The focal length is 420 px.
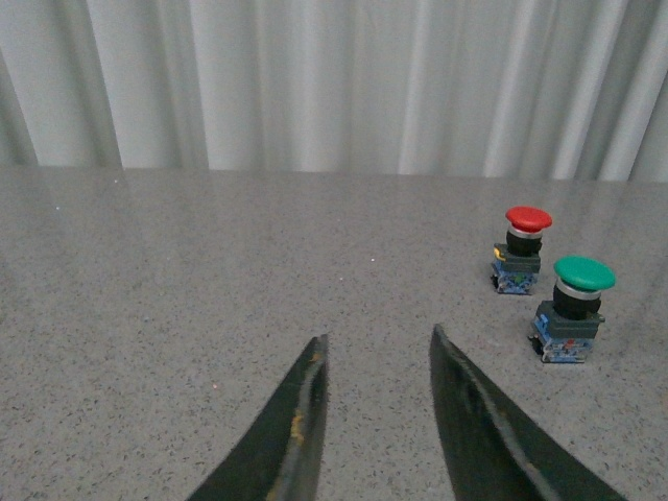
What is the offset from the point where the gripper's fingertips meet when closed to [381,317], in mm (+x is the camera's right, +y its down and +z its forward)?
(31, 30, 250)

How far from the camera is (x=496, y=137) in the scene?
0.665 metres

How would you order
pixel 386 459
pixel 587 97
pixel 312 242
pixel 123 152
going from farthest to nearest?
pixel 123 152 → pixel 587 97 → pixel 312 242 → pixel 386 459

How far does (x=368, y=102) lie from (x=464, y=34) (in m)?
0.167

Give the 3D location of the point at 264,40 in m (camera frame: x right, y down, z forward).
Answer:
(-0.104, -0.326, 0.623)

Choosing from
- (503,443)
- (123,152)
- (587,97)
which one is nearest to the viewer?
(503,443)

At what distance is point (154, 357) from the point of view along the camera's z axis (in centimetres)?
30.5

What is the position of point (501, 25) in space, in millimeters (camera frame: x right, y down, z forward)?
(243, -334, 597)

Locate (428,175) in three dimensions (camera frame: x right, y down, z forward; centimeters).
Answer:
(15.8, -13.4, 69.3)

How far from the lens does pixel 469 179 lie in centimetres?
67.8

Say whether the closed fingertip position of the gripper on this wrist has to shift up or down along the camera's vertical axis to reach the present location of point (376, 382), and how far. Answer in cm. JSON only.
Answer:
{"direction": "down", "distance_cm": 6.5}

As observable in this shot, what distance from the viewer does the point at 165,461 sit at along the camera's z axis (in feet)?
0.764

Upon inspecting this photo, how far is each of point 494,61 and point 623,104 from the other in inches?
8.50

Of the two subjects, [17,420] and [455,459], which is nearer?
[455,459]

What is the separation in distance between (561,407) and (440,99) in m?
0.507

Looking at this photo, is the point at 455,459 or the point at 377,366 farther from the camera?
the point at 377,366

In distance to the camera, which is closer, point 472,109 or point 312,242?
point 312,242

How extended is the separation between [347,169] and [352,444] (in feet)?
1.752

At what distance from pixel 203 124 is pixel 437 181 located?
1.276 feet

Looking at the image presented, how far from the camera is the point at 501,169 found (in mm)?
689

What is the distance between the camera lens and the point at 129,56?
627mm

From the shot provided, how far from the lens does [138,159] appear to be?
69.8 cm

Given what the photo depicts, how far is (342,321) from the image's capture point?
0.345 meters

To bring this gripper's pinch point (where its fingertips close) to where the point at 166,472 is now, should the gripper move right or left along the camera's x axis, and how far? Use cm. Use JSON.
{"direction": "left", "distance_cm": 10.1}

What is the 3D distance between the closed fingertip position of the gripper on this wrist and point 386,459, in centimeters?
16.5

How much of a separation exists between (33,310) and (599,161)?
2.624ft

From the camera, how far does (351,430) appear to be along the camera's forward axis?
0.830 ft
